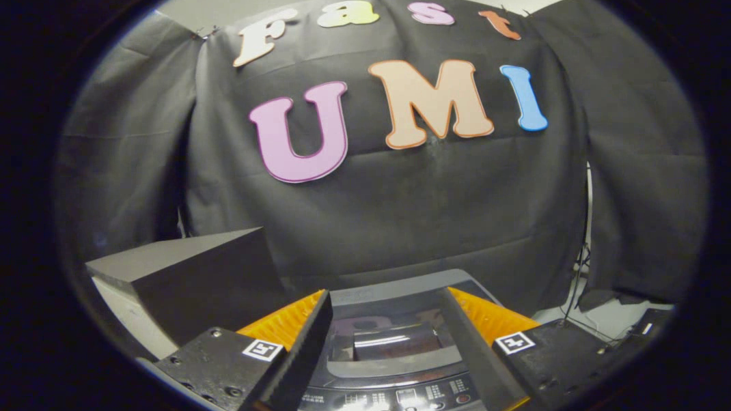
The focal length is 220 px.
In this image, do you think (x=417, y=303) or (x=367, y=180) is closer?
(x=417, y=303)

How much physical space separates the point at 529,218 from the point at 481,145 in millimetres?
311

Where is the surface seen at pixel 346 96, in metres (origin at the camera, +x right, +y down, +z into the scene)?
(-0.059, -0.344, 0.550)

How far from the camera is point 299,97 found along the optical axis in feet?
1.836

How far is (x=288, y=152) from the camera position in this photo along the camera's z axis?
582 mm

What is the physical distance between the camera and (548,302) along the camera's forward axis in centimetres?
60.3

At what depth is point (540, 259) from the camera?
582mm

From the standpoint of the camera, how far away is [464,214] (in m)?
0.580

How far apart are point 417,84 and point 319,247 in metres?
0.598

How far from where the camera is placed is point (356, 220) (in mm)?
596

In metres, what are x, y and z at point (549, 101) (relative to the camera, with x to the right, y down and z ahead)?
(0.673, -0.452, 0.529)

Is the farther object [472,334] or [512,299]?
[512,299]

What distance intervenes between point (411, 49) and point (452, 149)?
1.319 feet

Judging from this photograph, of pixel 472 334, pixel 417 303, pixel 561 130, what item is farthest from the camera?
pixel 561 130

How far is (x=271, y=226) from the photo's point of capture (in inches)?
24.04

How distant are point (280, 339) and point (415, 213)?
537mm

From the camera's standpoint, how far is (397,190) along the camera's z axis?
579mm

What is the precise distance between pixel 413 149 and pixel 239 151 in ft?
1.703

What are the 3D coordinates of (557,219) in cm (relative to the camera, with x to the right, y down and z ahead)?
(66.6, 6.0, 56.7)

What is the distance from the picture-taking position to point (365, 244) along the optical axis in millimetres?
602

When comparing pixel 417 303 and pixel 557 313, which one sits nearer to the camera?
pixel 417 303

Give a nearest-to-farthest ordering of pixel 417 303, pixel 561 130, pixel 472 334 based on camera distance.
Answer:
pixel 472 334 < pixel 417 303 < pixel 561 130

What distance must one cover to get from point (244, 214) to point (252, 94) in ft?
1.429
